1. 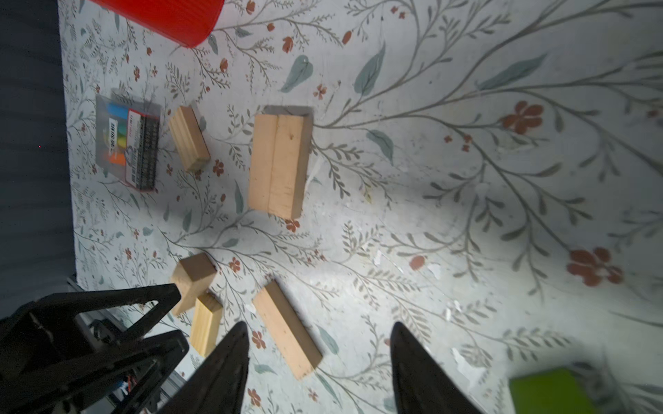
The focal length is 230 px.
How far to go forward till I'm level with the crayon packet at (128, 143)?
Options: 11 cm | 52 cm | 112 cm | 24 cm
24 cm
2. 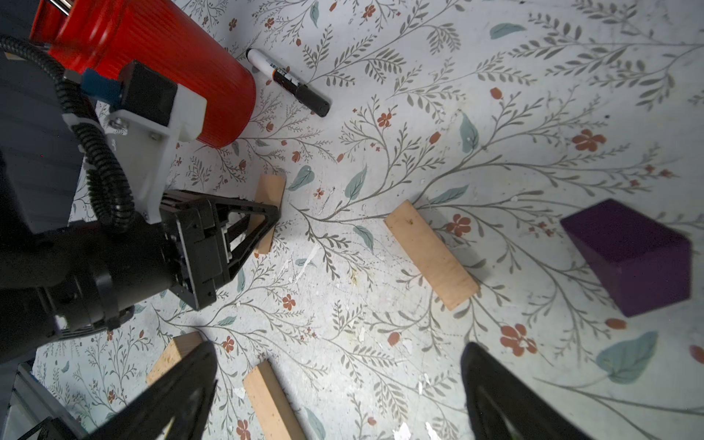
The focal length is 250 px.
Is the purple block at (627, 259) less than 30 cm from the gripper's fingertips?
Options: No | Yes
Yes
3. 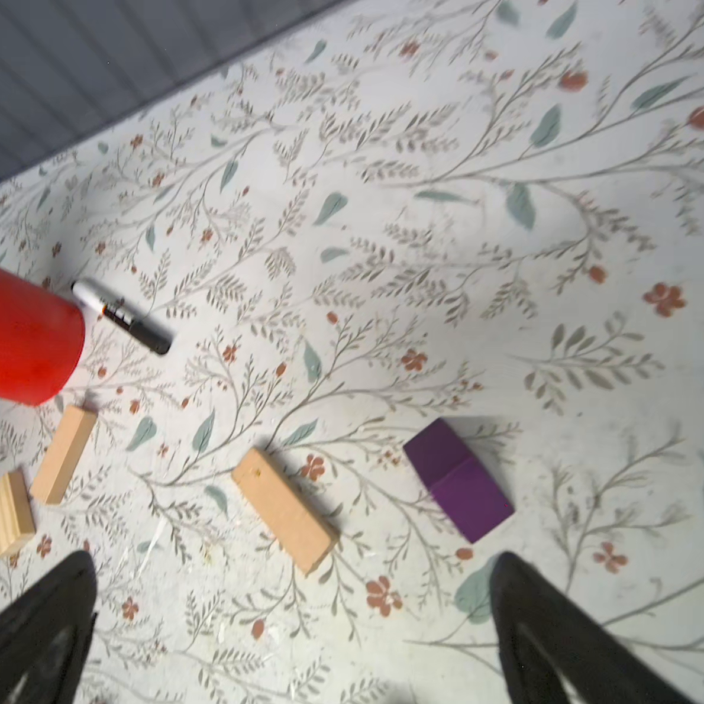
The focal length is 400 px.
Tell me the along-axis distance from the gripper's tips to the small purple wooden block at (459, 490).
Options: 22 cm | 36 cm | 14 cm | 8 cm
8 cm
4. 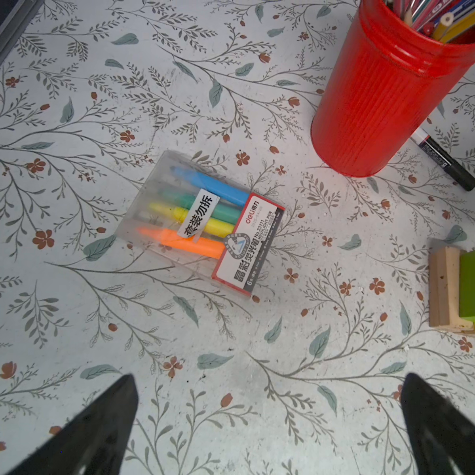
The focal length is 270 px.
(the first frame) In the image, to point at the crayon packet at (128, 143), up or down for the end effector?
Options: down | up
up
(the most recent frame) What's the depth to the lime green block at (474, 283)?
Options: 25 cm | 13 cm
25 cm
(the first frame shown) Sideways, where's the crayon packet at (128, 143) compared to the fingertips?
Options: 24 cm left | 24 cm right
24 cm left
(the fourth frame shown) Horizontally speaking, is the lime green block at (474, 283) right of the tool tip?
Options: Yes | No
Yes
